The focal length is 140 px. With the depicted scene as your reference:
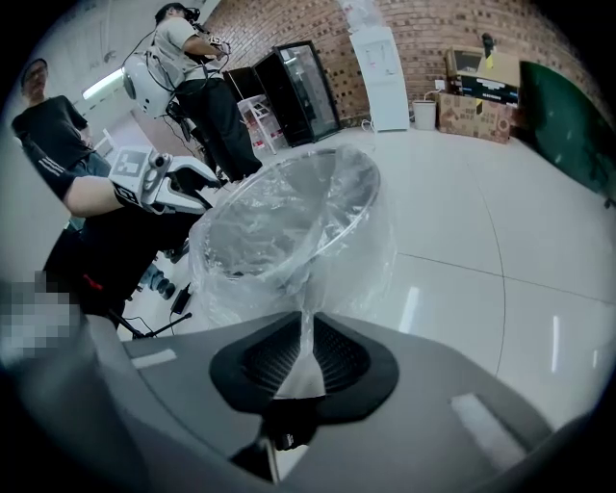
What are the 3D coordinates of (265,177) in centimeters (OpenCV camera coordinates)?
(-8.3, -12.5, 26.3)

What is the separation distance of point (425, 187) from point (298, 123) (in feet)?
4.88

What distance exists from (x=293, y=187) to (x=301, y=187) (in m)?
0.02

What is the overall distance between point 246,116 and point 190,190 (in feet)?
6.36

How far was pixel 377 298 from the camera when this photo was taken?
327 millimetres

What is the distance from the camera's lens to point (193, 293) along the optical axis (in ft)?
1.86

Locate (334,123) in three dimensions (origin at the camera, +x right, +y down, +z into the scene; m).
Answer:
(0.304, -1.341, 1.368)

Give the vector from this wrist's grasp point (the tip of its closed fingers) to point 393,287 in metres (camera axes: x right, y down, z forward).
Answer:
(0.223, 0.063, 0.220)

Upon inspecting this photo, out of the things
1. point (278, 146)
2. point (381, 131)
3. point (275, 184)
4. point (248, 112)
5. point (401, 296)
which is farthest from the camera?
point (278, 146)

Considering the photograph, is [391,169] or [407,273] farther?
[391,169]

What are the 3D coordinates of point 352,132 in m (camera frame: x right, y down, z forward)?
(0.460, -1.117, 1.242)

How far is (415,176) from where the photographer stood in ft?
1.77

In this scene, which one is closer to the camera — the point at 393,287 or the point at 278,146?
the point at 393,287

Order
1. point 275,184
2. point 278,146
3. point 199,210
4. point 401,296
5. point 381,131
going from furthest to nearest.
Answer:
point 278,146, point 381,131, point 401,296, point 275,184, point 199,210

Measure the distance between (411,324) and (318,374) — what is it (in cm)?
24.2

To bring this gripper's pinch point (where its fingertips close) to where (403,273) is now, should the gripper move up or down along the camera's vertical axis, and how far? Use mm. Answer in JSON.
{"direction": "down", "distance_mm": 32}

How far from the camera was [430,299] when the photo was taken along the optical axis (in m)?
0.27

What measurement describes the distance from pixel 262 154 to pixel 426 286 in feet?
7.04

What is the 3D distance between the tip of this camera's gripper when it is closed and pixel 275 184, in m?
0.24

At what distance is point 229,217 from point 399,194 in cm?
59.0

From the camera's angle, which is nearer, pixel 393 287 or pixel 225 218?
pixel 225 218

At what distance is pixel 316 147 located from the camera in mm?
1263

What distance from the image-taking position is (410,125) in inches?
37.82

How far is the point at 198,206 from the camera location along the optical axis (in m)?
0.21

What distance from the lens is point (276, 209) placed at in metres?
0.26

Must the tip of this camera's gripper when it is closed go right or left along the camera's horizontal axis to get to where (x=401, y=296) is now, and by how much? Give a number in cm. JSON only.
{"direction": "right", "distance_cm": 23.7}

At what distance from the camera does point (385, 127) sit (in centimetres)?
96.0
